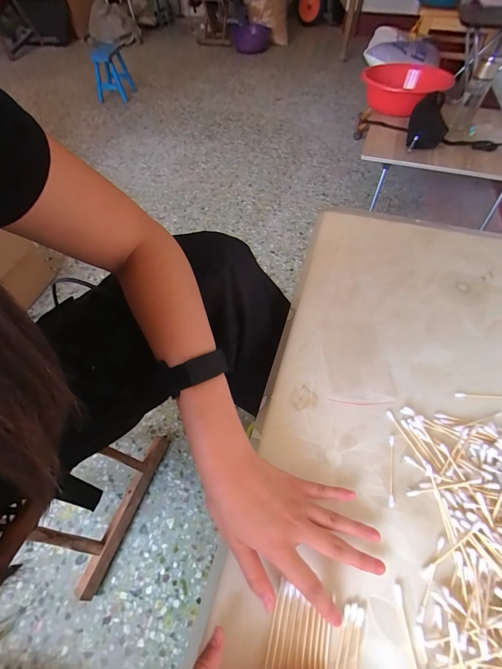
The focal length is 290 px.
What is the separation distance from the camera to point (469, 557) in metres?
0.255

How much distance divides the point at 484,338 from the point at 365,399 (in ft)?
0.661

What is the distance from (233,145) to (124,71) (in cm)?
119.7

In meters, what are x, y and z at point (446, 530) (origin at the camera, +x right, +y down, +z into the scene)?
(0.182, 0.183, 0.271)

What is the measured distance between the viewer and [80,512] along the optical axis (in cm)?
62.9

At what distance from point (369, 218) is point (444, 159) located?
76.2 centimetres

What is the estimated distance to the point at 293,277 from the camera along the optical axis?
1.029 metres

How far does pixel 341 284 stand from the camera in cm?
44.4

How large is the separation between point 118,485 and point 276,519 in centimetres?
56.1

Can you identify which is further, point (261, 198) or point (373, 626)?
point (261, 198)

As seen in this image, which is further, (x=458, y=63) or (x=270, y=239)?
(x=458, y=63)

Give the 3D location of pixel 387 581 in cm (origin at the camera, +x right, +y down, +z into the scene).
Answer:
(11.8, 21.4, 25.2)

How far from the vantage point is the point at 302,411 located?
0.335 m

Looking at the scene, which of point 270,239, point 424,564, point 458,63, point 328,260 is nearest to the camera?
point 424,564

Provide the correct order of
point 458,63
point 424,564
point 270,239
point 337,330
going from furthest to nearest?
point 458,63 > point 270,239 > point 337,330 > point 424,564

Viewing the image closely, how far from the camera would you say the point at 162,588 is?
56.0 cm

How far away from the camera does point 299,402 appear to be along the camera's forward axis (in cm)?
34.1

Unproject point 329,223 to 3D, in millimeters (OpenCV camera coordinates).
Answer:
(140, -200, 523)

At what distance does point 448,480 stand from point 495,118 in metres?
1.498

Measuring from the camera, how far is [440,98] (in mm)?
1018

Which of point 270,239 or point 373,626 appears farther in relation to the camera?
point 270,239

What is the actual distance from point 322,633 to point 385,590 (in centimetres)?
6.3

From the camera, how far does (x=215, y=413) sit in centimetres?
24.4
